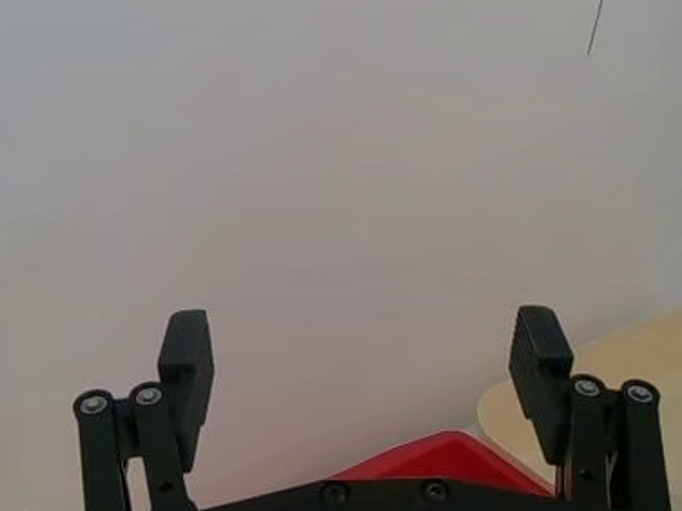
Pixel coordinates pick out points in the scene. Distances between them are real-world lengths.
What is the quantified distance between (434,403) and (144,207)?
1.011 feet

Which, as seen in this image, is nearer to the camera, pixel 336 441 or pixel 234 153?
pixel 234 153

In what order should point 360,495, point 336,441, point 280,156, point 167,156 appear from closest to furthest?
point 360,495 < point 167,156 < point 280,156 < point 336,441

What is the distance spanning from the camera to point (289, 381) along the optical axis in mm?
490

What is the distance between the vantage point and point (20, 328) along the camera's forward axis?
373 mm

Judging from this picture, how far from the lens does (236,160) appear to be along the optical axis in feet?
1.366

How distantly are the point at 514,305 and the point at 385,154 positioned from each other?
0.210m

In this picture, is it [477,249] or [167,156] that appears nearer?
[167,156]

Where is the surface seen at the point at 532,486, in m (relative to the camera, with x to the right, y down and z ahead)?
(0.115, 0.139, 0.424)

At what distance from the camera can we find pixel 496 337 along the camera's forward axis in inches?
24.04

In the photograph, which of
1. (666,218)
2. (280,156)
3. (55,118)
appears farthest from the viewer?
(666,218)

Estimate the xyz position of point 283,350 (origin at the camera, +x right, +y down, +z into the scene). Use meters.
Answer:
(-0.038, 0.064, 0.479)

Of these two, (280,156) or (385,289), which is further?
(385,289)

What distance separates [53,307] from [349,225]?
19.2 cm

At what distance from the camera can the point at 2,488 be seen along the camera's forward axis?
1.291ft

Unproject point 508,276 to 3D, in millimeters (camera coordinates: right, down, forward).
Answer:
(140, 18, 596)

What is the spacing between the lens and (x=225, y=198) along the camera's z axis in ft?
1.377

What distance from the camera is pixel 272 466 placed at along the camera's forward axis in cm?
50.6

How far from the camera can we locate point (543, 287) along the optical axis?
628mm

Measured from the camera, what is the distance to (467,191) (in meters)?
0.536

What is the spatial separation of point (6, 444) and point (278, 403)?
0.565 feet

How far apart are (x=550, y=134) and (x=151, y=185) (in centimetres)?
33.1

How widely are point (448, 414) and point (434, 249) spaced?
159 millimetres
